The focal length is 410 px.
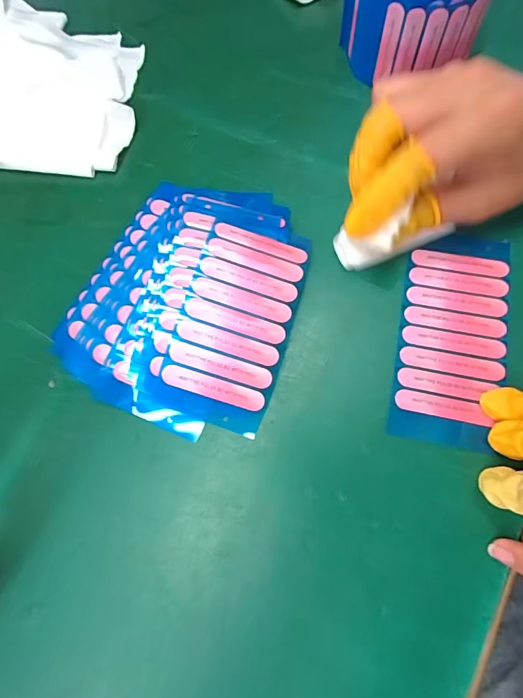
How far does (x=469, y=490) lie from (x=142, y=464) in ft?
0.520

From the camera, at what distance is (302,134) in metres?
0.266

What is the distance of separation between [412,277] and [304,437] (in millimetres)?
108

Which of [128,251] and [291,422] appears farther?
[128,251]

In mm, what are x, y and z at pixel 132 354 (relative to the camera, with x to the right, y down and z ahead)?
(-65, 3, 206)

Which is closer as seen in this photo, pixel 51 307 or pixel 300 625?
pixel 300 625

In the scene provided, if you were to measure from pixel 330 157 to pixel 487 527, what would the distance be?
221 millimetres

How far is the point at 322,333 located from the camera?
8.77 inches

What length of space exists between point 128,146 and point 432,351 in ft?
0.746

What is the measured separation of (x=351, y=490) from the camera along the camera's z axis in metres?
0.196

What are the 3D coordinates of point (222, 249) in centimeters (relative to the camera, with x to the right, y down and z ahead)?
(-2.0, -5.2, 21.6)

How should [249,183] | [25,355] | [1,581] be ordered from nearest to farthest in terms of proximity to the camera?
[1,581]
[25,355]
[249,183]

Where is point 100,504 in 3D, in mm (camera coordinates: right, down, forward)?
(-79, 76, 201)

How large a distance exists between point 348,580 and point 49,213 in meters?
0.263

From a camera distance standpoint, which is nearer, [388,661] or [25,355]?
[388,661]

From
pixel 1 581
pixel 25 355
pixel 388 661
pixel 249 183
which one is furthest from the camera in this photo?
pixel 249 183

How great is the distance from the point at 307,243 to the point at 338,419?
3.96 inches

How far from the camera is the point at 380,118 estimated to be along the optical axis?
191 mm

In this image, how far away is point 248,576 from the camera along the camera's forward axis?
18.6cm

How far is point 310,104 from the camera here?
10.83 inches

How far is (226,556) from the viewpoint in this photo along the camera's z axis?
189 millimetres

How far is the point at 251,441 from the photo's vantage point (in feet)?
0.678

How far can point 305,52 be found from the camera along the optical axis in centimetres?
29.4
